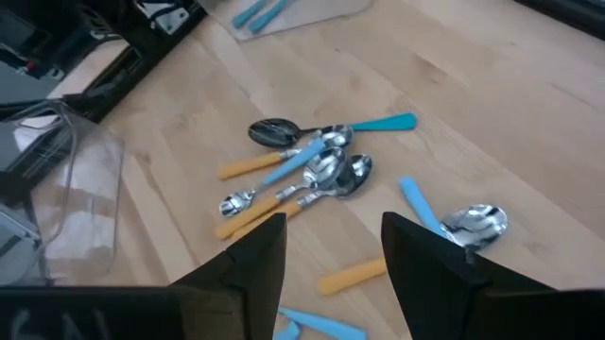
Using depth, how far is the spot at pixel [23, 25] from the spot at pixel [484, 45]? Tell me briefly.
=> It's about 2.905 metres.
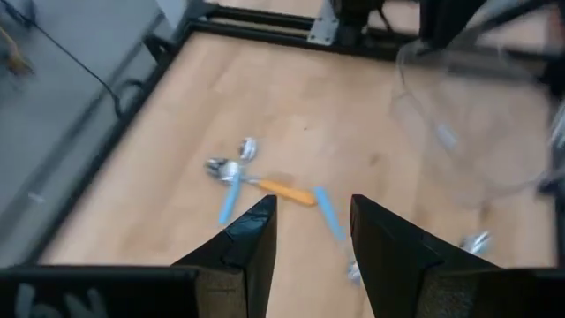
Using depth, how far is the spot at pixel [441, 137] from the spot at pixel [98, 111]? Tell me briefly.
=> It's about 1.963 metres.
